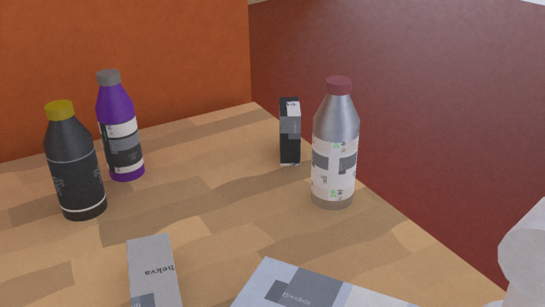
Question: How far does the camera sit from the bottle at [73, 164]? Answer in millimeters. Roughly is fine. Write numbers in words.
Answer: Five hundred sixty millimetres.

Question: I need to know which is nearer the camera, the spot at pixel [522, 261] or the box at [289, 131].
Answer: The spot at pixel [522, 261].

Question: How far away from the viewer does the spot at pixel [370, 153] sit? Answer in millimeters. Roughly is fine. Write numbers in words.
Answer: Two thousand one hundred eighty-six millimetres.

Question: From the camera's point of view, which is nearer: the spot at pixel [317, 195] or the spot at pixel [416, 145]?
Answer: The spot at pixel [317, 195].

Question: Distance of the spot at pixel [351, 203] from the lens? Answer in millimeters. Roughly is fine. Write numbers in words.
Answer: Six hundred twenty-seven millimetres.

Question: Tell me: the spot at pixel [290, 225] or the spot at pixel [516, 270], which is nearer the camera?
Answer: The spot at pixel [516, 270].

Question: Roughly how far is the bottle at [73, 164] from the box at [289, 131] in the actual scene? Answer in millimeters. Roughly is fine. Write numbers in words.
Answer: Two hundred eighty-nine millimetres.

